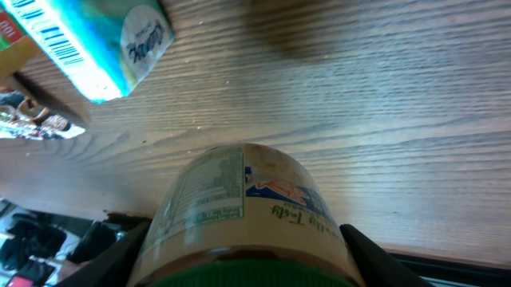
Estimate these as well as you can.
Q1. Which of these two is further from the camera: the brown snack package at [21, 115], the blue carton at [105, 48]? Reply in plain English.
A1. The farther one is the brown snack package.

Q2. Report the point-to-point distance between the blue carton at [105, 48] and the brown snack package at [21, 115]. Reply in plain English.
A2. I'd say 6.5 inches.

